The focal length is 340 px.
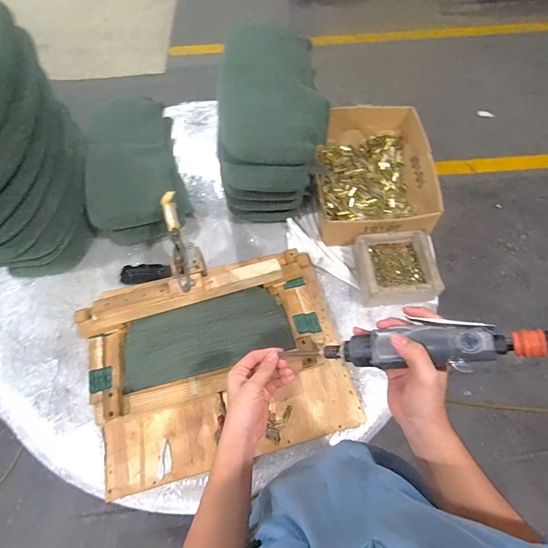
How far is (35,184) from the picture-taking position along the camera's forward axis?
723 millimetres

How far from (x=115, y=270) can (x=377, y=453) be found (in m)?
0.73

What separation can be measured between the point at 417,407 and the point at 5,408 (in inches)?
33.70

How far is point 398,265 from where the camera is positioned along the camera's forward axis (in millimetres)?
845

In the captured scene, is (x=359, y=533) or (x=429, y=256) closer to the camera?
(x=359, y=533)

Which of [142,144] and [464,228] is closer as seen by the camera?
[142,144]

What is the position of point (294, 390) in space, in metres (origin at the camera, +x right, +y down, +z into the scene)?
(0.045, 0.255, 0.729)

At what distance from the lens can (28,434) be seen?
28.53 inches

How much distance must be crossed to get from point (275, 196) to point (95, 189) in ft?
1.53

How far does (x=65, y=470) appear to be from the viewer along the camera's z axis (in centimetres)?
69.9

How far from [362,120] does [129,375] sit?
953 mm

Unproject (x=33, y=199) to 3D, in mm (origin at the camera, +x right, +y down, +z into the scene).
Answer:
(-513, -159, 717)

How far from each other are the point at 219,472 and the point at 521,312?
1701 millimetres

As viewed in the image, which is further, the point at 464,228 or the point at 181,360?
the point at 464,228

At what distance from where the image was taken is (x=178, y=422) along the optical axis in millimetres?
704

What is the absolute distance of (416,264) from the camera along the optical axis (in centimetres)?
82.9

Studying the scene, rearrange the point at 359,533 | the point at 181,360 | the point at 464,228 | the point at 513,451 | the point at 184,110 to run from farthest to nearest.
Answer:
the point at 464,228
the point at 513,451
the point at 184,110
the point at 181,360
the point at 359,533

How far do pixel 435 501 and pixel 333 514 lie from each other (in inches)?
6.86

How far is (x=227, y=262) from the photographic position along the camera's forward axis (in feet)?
3.02

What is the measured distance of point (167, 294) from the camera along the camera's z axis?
69.7 centimetres

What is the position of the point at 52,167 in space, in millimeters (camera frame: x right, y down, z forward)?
(-502, -240, 764)

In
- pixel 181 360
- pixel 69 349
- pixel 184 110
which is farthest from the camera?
pixel 184 110

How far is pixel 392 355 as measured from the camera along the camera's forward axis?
0.40m
